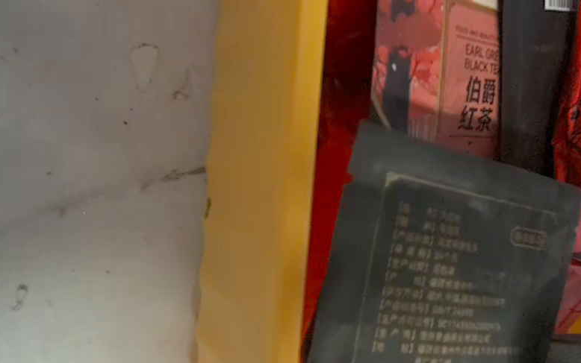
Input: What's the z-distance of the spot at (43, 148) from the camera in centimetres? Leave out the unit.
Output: 14.4
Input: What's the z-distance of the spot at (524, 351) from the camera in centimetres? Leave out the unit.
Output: 13.1
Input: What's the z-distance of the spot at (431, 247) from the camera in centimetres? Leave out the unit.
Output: 11.7
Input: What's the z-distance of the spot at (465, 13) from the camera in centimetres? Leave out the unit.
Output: 13.1
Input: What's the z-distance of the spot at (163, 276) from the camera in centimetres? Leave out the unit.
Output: 16.0
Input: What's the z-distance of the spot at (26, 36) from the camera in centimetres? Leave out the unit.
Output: 14.1
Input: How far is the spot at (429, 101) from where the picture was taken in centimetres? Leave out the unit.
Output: 12.9
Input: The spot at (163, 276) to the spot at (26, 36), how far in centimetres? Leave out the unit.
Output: 6.4
